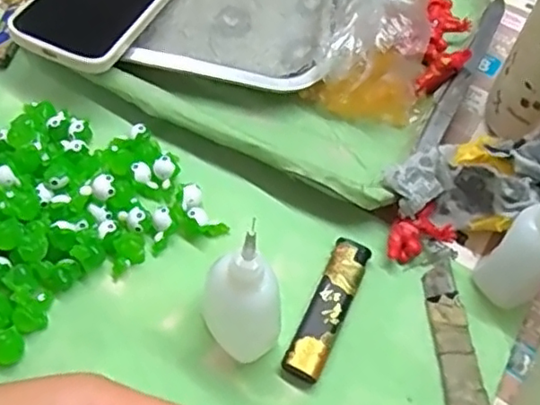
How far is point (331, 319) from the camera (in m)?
0.320
